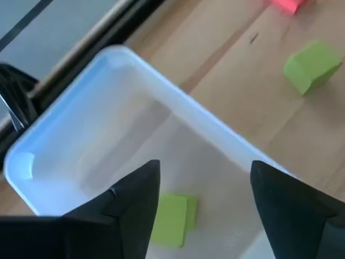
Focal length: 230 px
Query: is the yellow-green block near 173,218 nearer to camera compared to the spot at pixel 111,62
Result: yep
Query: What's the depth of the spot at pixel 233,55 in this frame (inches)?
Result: 9.1 inches
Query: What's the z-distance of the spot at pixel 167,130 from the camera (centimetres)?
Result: 22.6 centimetres
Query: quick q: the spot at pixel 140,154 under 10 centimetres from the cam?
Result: nope
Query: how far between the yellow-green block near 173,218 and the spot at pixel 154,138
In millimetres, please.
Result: 95 millimetres
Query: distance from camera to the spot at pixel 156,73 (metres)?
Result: 0.170 metres
